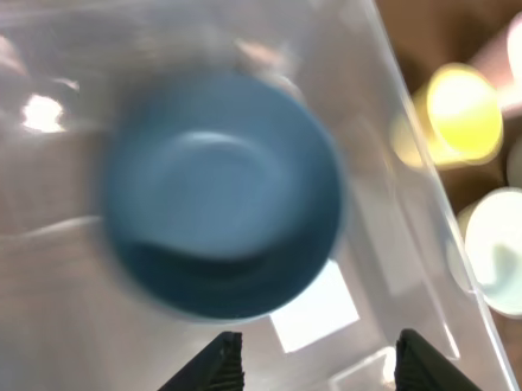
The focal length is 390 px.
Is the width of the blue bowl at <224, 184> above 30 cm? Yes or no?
no
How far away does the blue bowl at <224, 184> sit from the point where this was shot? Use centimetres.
roughly 32.7 cm
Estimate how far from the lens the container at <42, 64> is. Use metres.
roughly 0.300 m
